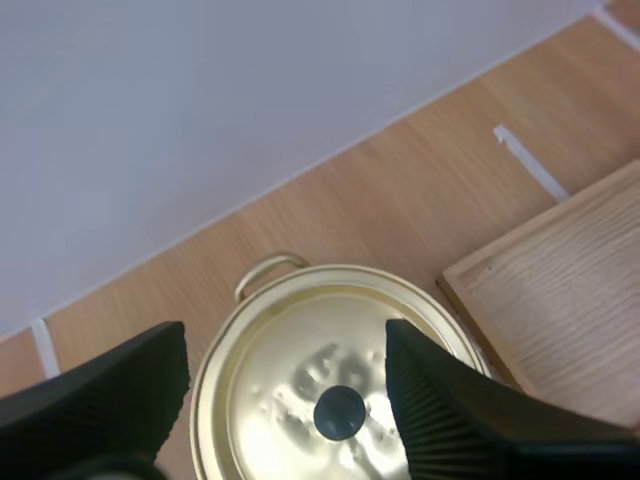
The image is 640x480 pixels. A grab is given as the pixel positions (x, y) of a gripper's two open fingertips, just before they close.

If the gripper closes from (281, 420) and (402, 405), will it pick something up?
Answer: Yes

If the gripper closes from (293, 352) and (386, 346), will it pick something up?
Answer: No

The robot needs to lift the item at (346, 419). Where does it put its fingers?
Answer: [[317, 374], [368, 451]]

